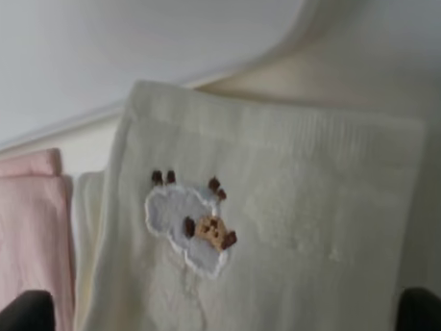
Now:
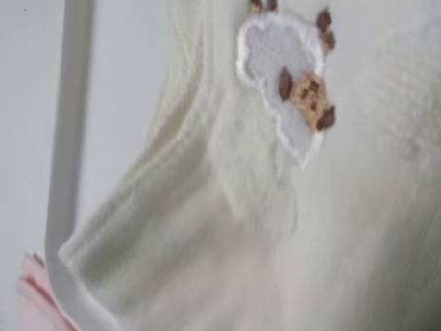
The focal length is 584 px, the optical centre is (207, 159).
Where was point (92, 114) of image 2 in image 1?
out of view
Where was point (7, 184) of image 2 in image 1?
out of view
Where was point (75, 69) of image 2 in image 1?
out of view
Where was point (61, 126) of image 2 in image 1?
out of view
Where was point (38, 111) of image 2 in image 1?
out of view
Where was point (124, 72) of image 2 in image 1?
out of view
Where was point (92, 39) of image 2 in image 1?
out of view
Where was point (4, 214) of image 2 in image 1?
out of view
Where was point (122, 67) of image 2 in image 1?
out of view
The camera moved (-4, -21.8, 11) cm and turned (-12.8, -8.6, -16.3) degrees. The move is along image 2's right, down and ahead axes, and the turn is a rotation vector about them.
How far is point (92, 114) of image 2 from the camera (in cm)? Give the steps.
In image 1: out of view, so can't triangulate
Depth by eye ≈ 28.6 cm
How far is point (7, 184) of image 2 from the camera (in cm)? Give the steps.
In image 1: out of view, so can't triangulate
Depth by eye ≈ 39.5 cm
